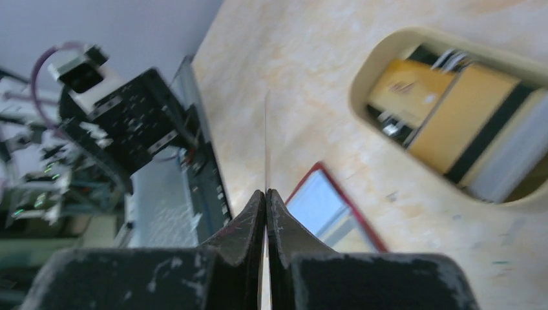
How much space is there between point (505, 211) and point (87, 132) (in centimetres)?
43.2

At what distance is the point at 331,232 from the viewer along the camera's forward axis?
0.330 meters

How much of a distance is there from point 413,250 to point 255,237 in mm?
240

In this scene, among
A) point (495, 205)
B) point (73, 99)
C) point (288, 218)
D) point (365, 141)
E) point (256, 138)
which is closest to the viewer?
point (288, 218)

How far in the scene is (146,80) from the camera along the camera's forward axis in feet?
1.166

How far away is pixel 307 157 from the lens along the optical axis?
1.296 feet

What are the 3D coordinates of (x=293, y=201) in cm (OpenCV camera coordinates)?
(2.7, 6.2, 38.7)

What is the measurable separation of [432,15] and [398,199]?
198 millimetres

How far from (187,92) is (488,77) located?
2.338 feet

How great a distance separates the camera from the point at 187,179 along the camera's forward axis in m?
0.675

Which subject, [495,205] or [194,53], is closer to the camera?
[495,205]

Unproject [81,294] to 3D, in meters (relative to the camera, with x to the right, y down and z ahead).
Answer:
(-0.021, 0.015, 0.030)

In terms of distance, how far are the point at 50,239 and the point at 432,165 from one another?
6.279 metres

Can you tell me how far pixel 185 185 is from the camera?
68.3 centimetres

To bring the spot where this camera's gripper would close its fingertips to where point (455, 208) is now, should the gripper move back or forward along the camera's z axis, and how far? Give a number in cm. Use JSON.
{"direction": "forward", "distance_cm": 9.8}

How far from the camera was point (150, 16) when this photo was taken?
0.730m

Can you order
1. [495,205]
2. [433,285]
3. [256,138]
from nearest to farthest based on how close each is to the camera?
[433,285] → [495,205] → [256,138]

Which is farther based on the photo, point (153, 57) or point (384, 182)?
point (153, 57)

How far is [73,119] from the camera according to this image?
33.0 cm

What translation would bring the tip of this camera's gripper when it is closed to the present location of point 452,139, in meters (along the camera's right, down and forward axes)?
(0.153, -0.035, 0.082)

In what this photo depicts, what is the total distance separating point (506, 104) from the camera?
8.13 inches

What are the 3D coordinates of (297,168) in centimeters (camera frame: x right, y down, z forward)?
(3.4, 1.6, 40.7)

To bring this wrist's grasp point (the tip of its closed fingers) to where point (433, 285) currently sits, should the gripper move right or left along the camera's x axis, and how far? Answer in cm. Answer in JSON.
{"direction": "right", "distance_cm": 2.2}

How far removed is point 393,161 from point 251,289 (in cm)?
28.1

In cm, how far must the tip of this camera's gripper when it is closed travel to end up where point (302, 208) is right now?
23.2

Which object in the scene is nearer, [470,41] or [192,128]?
[470,41]

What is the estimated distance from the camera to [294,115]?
43.1 centimetres
